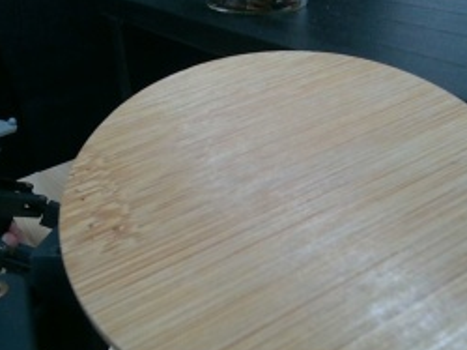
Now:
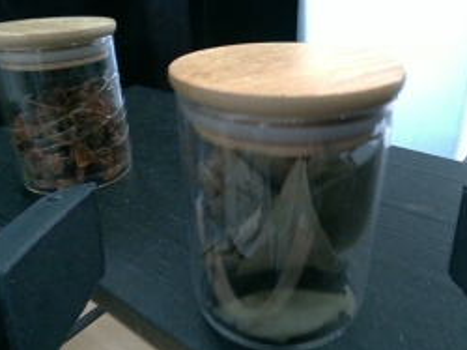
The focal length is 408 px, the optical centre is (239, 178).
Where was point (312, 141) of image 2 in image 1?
out of view
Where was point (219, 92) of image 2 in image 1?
out of view
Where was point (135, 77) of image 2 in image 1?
hidden
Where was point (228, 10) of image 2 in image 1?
out of view
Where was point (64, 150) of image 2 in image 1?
out of view
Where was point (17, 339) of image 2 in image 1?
on the gripper
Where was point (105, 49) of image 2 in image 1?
out of view
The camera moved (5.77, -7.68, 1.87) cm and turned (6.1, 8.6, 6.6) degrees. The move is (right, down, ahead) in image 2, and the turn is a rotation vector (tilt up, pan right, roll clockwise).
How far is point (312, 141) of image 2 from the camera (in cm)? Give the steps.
Match in image 1: out of view, so can't triangulate
Depth ≈ 10.0 cm
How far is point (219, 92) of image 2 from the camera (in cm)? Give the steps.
Match in image 1: out of view, so can't triangulate
Depth ≈ 9.8 cm
